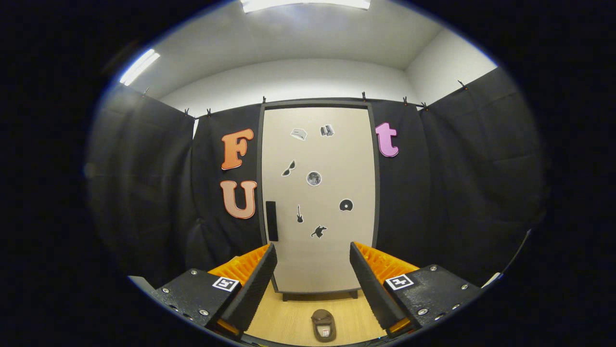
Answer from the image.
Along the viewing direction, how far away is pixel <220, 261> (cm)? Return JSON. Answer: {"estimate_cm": 88.5}
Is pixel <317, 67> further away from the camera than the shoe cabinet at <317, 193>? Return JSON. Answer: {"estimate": true}
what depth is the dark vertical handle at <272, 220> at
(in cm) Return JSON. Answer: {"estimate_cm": 40.3}
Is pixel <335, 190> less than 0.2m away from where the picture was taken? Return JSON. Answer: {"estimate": false}
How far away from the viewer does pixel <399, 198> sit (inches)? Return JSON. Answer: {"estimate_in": 37.5}
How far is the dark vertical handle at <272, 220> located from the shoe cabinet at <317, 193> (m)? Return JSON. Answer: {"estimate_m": 0.152}
